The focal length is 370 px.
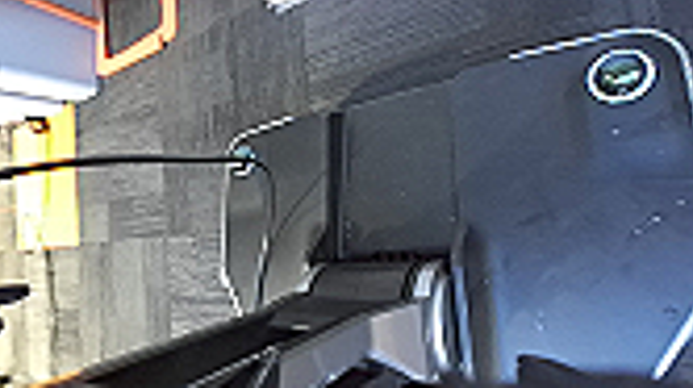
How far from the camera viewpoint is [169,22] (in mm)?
1180

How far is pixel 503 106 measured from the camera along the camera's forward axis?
443 mm

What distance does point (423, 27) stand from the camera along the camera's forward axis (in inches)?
30.19

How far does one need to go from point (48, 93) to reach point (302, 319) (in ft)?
4.938

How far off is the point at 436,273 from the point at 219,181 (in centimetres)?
82.9

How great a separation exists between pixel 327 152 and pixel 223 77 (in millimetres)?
657

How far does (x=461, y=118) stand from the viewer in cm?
46.7

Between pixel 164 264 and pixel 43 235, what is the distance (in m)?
0.894

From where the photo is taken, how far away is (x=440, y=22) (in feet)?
2.460

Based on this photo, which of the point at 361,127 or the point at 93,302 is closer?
the point at 361,127

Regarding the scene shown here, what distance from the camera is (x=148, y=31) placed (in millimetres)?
1228

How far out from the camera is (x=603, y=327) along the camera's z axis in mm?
364

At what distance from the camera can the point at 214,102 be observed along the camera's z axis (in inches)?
42.46

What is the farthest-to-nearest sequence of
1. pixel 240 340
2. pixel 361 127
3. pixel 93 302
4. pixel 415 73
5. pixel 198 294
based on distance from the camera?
pixel 93 302 → pixel 198 294 → pixel 415 73 → pixel 361 127 → pixel 240 340

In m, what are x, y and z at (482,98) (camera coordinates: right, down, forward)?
(0.169, -0.120, 0.458)

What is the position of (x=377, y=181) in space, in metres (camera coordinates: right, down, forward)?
(0.047, -0.019, 0.550)

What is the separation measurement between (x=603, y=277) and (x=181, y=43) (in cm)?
125.5

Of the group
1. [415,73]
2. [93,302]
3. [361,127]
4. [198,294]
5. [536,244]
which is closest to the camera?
[536,244]

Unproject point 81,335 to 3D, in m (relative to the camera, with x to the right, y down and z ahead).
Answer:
(-1.093, 0.586, 1.460)

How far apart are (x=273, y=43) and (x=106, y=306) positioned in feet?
3.859

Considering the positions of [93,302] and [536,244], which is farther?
[93,302]

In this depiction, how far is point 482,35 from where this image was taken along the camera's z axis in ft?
2.333
